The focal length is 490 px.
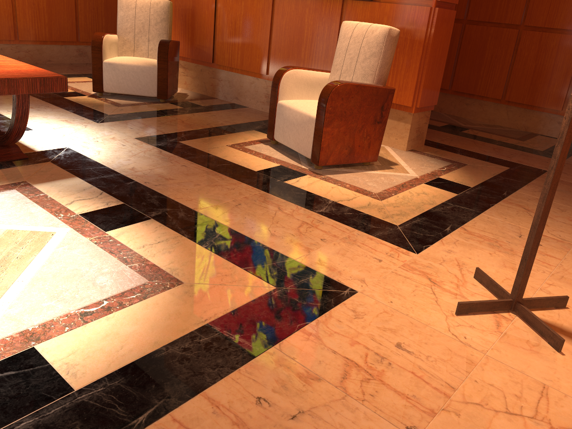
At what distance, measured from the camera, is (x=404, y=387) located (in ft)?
4.76

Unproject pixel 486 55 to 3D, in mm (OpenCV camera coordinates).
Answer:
(2257, -1568, 5579)

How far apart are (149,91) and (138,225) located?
2.92 metres

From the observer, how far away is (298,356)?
153cm

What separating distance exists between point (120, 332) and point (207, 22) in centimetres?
436

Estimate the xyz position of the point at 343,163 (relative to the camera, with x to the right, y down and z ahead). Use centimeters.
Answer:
(39, -22, 341)

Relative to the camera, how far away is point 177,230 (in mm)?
2276

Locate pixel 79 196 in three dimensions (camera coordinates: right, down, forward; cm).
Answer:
(-106, 1, 253)

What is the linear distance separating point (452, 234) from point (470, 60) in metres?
3.81

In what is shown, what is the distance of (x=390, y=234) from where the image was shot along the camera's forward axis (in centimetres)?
247

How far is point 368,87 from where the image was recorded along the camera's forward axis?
328 centimetres

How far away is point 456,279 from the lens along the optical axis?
2.11 meters

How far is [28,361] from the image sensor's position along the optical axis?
4.58 ft

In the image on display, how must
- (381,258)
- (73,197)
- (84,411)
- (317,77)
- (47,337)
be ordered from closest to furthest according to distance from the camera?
(84,411), (47,337), (381,258), (73,197), (317,77)

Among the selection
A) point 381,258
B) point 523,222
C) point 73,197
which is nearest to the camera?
point 381,258

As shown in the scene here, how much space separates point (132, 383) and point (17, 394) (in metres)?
0.28

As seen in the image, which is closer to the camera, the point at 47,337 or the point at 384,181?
the point at 47,337

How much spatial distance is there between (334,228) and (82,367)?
4.58ft

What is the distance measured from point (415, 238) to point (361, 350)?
1.00m

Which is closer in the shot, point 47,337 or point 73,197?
point 47,337

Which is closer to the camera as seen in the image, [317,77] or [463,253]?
[463,253]

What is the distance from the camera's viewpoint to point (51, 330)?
5.02ft

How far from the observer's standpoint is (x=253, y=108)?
514 centimetres
